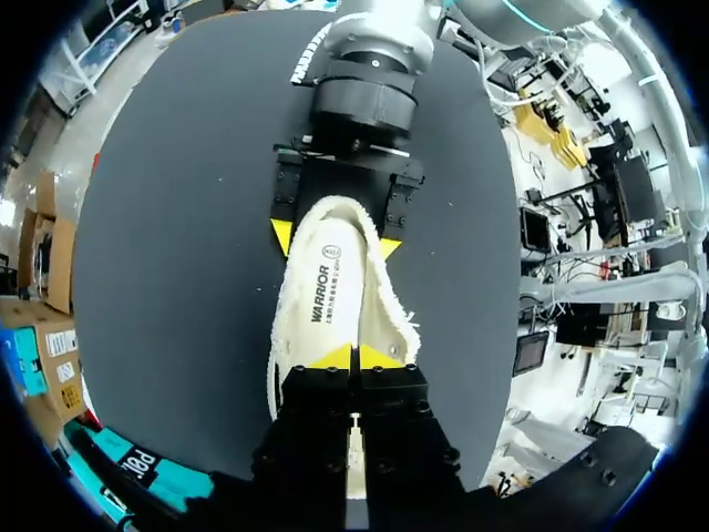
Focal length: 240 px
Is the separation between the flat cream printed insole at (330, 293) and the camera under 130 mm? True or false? false
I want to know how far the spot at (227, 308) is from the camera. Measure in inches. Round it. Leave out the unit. 8
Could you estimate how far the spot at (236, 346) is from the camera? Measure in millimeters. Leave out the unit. 202
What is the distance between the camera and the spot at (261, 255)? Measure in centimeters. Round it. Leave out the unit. 22
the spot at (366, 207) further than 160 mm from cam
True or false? true
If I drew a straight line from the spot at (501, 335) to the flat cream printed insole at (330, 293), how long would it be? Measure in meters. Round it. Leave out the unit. 0.25
